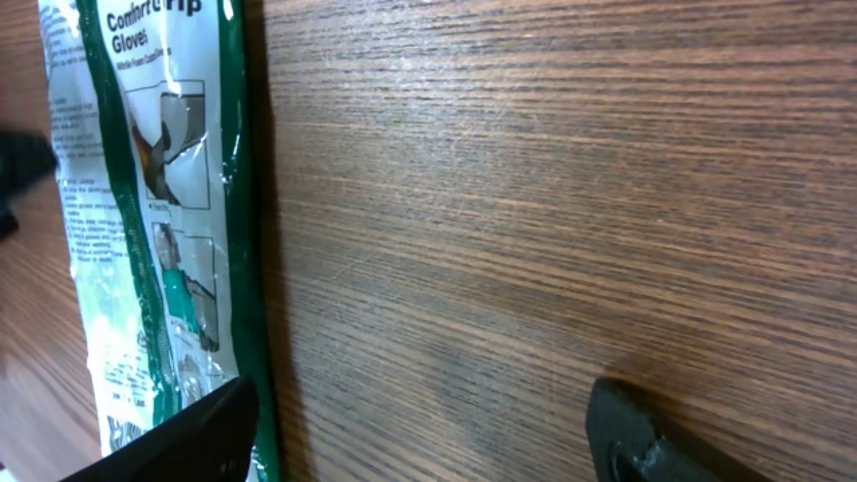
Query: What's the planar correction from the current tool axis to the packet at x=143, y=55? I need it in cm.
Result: Move 9.1 cm to the left and 6.8 cm up.
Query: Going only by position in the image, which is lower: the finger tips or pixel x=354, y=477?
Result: Pixel x=354, y=477 is lower in the image.
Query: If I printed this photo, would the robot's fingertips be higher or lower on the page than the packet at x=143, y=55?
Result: In the photo, the robot's fingertips appear lower than the packet at x=143, y=55.
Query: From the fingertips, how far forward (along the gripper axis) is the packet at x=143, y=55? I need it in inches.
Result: 3.1 in more.
